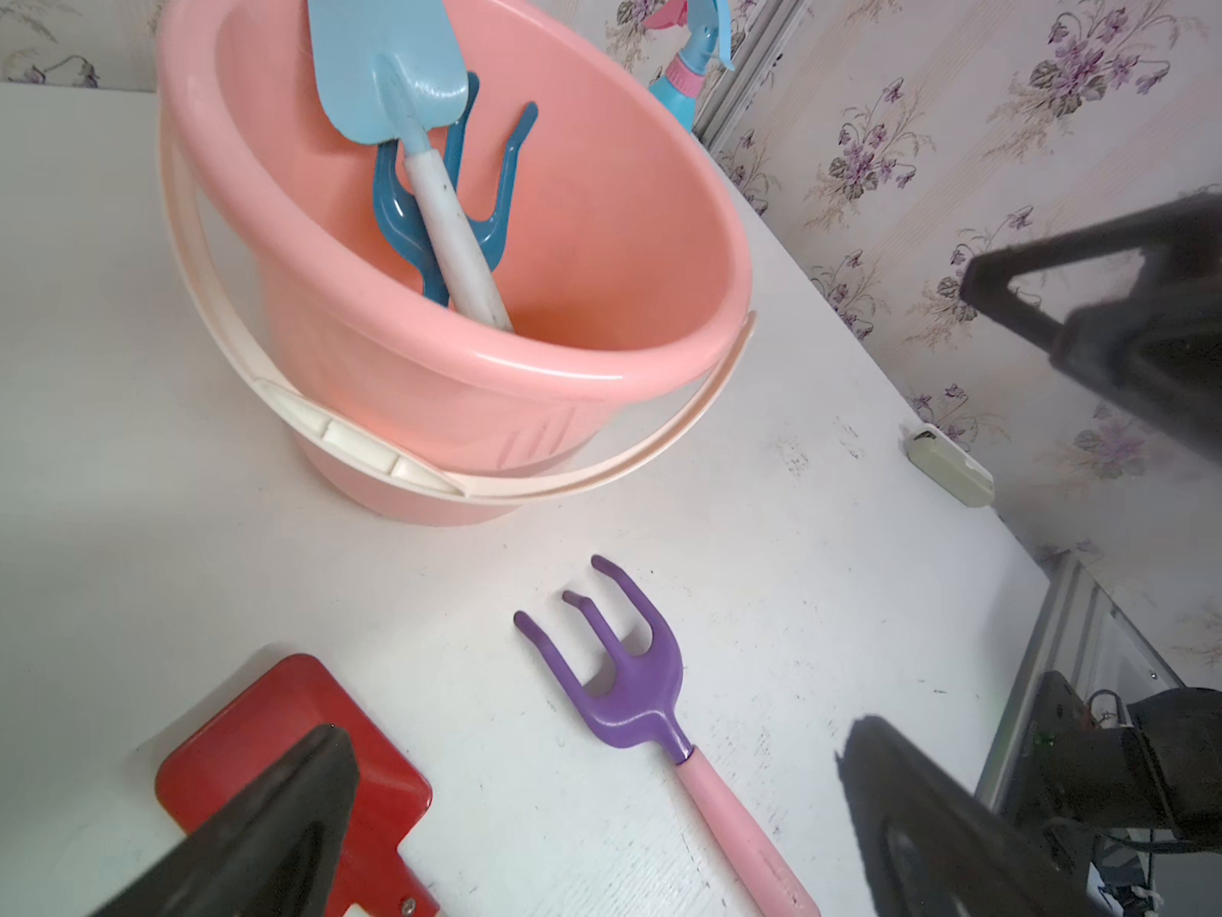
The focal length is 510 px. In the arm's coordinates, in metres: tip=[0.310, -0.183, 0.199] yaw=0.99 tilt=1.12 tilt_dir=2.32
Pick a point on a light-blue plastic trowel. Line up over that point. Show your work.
Light-blue plastic trowel: at (385, 46)
Where the gripper would land: (427, 793)
Error right in the image ≈ -0.087 m
Error up in the image ≈ 0.237 m
Image right, in the arm's axes = (cos(yaw), sin(yaw)) = (cos(0.99), sin(0.99)) = (0.549, 0.836)
Image up, in the arm's axes = (-sin(yaw), cos(yaw)) = (-0.836, 0.549)
Move = error right · image right + error up · image up = -0.087 · (0.549, 0.836) + 0.237 · (-0.836, 0.549) = (-0.246, 0.057) m
Target = tip + move = (0.310, -0.183) + (-0.246, 0.057) = (0.064, -0.126) m
Distance to move = √((-0.246)² + 0.057²) = 0.253 m
Lined up already (within 0.02 m)? 0.253 ≥ 0.02, so no
